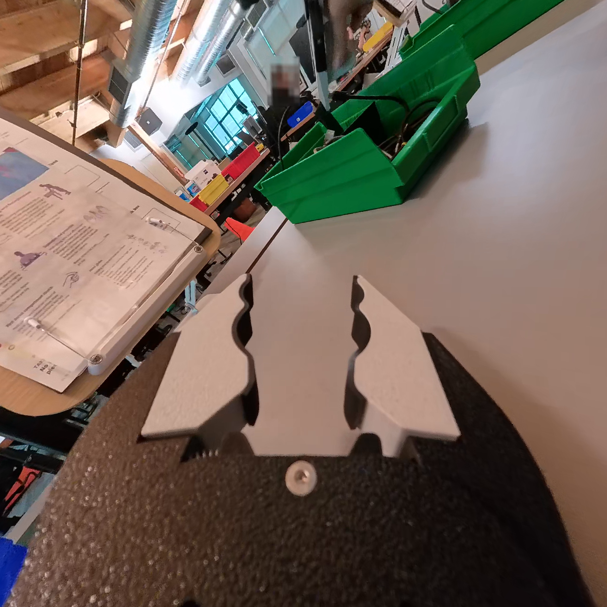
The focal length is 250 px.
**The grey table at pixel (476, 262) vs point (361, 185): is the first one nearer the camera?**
yes

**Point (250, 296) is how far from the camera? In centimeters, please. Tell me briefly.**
Approximately 13.0 centimetres.

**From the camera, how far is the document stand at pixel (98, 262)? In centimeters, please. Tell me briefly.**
Approximately 34.3 centimetres.

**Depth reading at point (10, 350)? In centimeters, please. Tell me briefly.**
Estimated at 27.9 centimetres.

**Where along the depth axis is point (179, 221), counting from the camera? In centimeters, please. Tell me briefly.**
About 40.6 centimetres.

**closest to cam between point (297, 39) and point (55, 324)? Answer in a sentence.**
The nearer one is point (55, 324).

